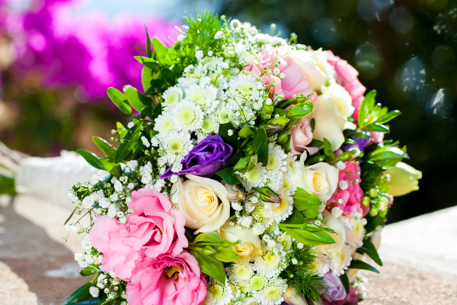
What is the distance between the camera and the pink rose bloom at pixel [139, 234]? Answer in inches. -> 19.5 in
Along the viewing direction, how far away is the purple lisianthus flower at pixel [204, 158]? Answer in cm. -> 49.1 cm
